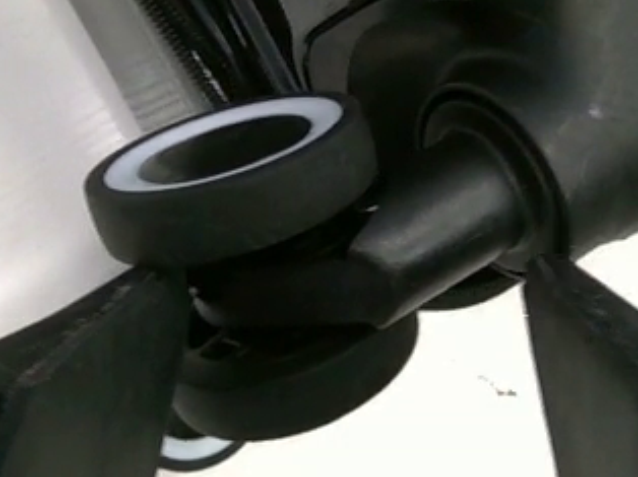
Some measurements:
Determine whether the spot at pixel 90,268 is located at a distance greater than 10 cm from the camera. Answer: Yes
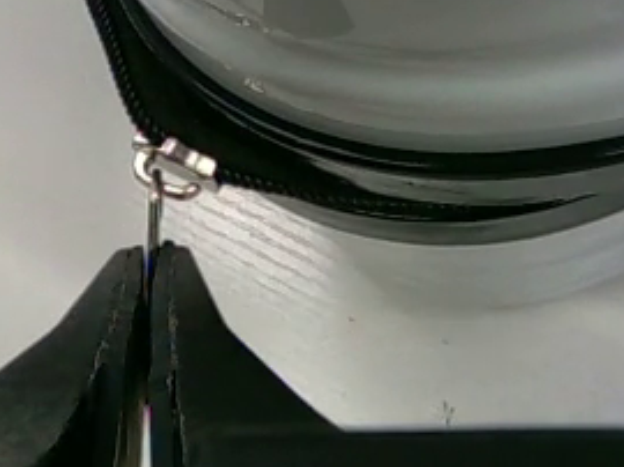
Determine whether the spot at pixel 606,324 is located at a distance greater than 40 cm from the camera. Answer: No
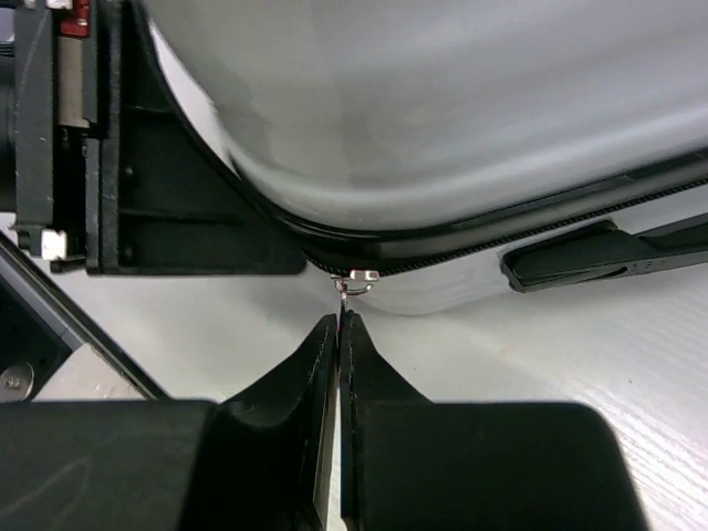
Determine whether the spot at pixel 117,218 is located at a distance greater than 25 cm from the camera. Answer: No
